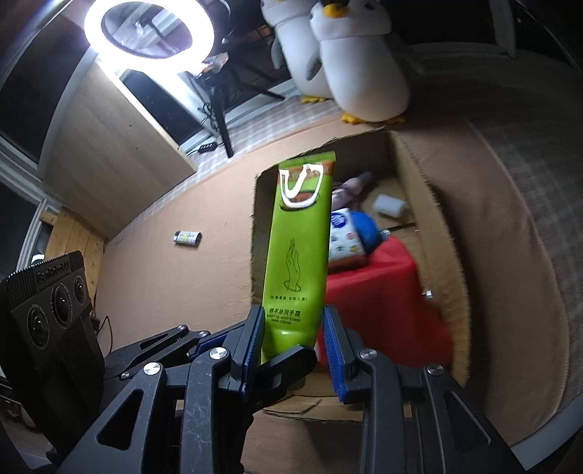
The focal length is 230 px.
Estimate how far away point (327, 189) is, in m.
0.144
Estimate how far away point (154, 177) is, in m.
0.484
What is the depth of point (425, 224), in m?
0.185
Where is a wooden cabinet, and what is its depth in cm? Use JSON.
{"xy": [120, 145], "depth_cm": 38.8}
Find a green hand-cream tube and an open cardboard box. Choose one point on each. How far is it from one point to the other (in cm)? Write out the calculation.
Green hand-cream tube: pixel (297, 251), depth ≈ 13.6 cm
Open cardboard box: pixel (418, 204), depth ≈ 19.2 cm
Offset across the image ≈ 12.9 cm
Depth offset = 19.2 - 13.6 = 5.6 cm
Straight-line distance = √(offset across the image² + depth offset²) = √(12.9² + 5.6²) = 14.1 cm
